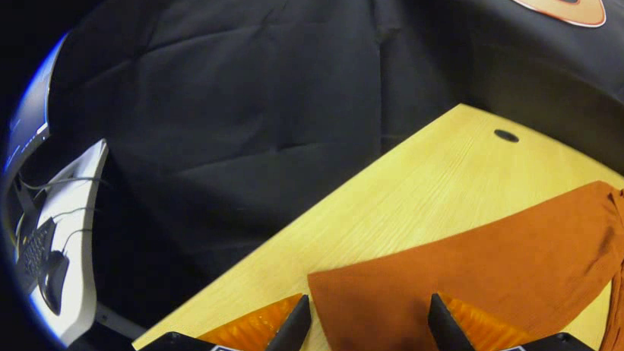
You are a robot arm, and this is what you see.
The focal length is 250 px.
- Is it the point at x=311, y=279 or the point at x=497, y=85 that's closer to the camera?
- the point at x=311, y=279
- I want the one farther from the camera, the point at x=435, y=289 or the point at x=290, y=178.
- the point at x=290, y=178
- Can you tell me which is farther away, the point at x=245, y=92 or the point at x=398, y=254?
- the point at x=245, y=92
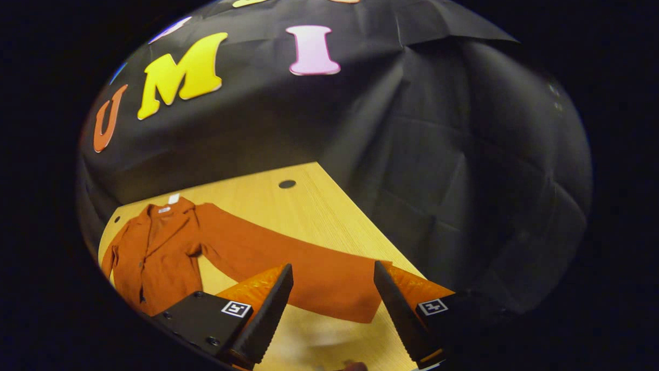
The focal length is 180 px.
- Is it the point at x=363, y=198 or the point at x=332, y=200 that's closer to the camera?
- the point at x=332, y=200
- I want the one farther from the camera, the point at x=402, y=222 or the point at x=373, y=78.
- the point at x=402, y=222
- Can you tell me which is farther away, the point at x=219, y=112 or the point at x=400, y=259?
- the point at x=219, y=112
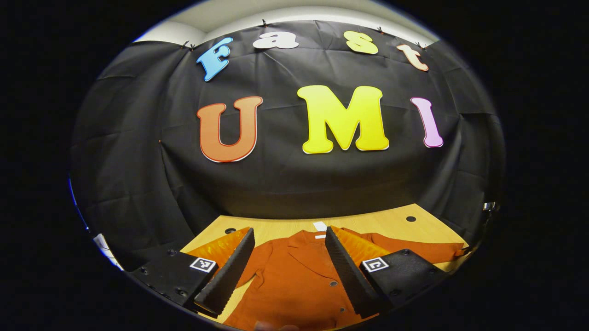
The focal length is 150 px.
- I want the one farther from the camera, the point at x=333, y=234 or the point at x=181, y=195.
- the point at x=181, y=195
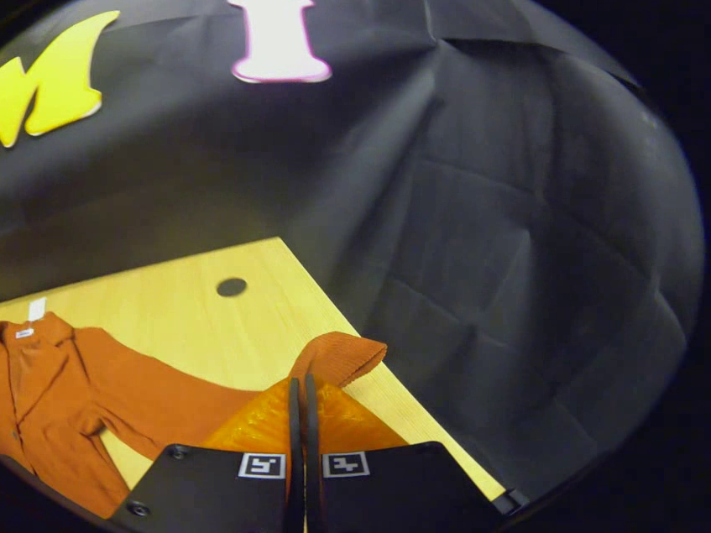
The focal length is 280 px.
- I want the one farther from the camera, the point at x=472, y=422 or the point at x=189, y=259.
- the point at x=472, y=422
